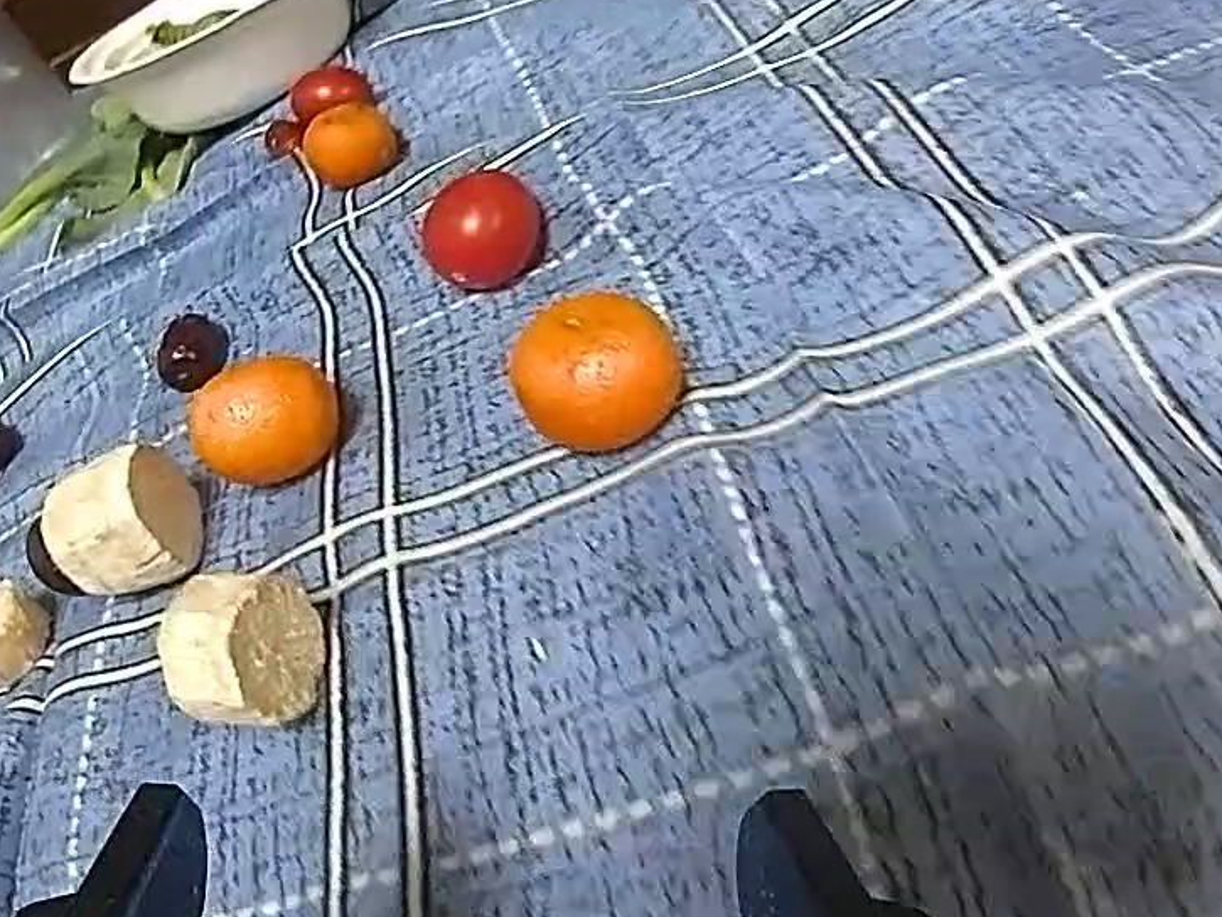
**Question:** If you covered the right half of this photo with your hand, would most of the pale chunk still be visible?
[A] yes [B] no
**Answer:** [A]

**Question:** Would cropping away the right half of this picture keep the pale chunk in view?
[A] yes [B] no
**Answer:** [A]

